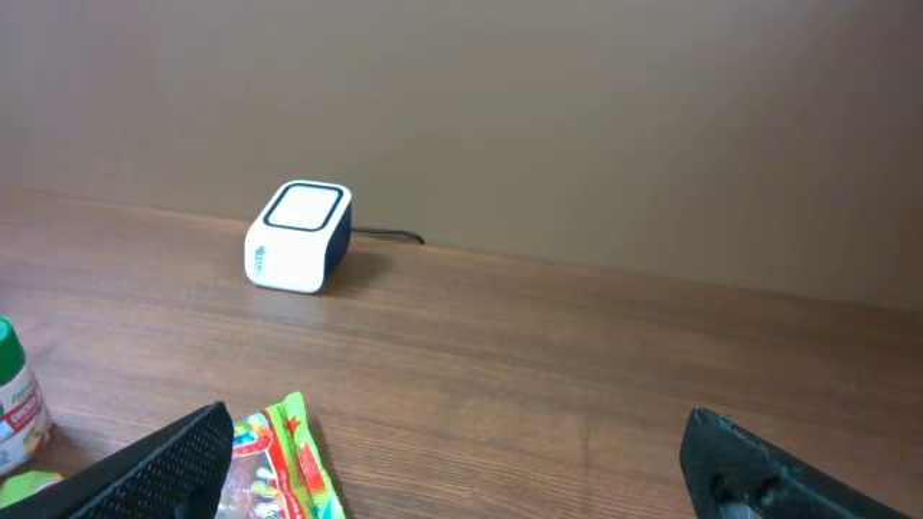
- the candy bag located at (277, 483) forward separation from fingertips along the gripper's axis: 110 mm
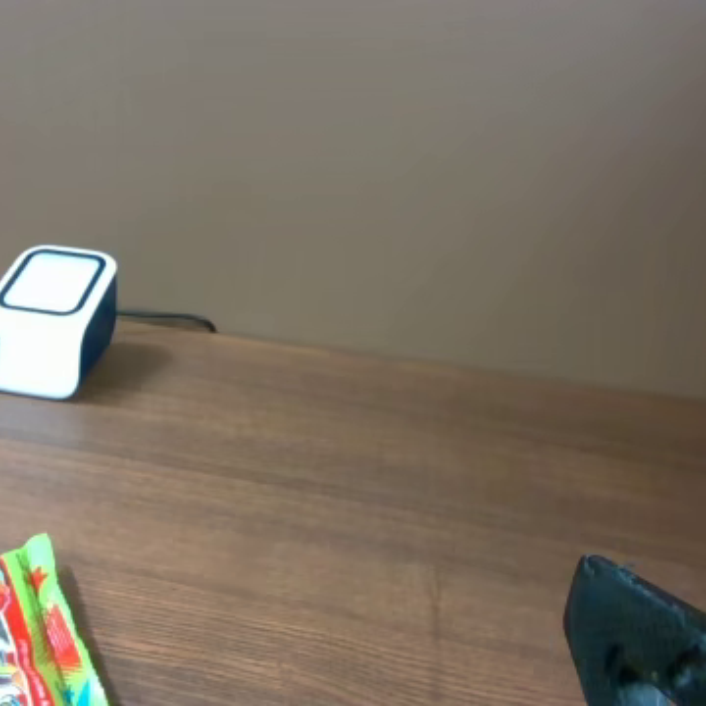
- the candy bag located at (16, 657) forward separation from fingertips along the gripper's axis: 110 mm
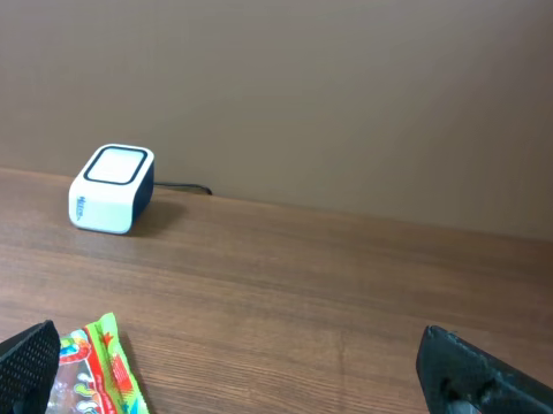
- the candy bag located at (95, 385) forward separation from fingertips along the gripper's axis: 110 mm
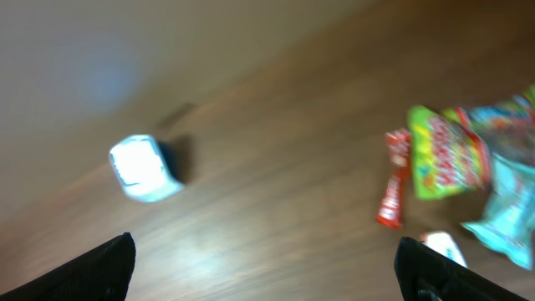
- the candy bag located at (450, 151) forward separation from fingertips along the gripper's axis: 280 mm
